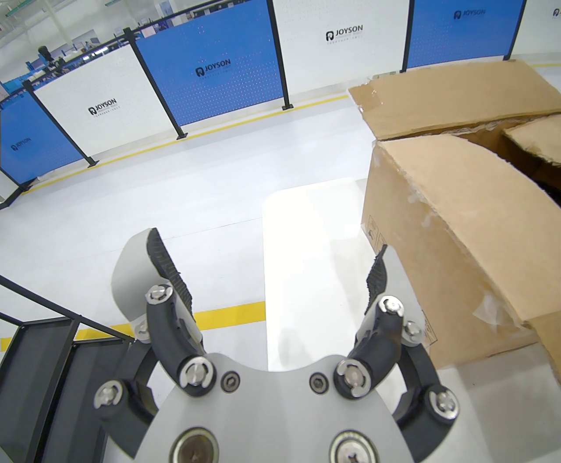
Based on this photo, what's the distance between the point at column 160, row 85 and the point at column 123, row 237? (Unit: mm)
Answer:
1838
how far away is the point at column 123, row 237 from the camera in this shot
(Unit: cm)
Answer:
155.7
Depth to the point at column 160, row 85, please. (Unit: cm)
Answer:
225.0
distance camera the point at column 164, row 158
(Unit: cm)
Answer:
233.5
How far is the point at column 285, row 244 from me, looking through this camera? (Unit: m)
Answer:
0.389
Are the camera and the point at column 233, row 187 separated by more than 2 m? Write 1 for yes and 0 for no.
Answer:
0
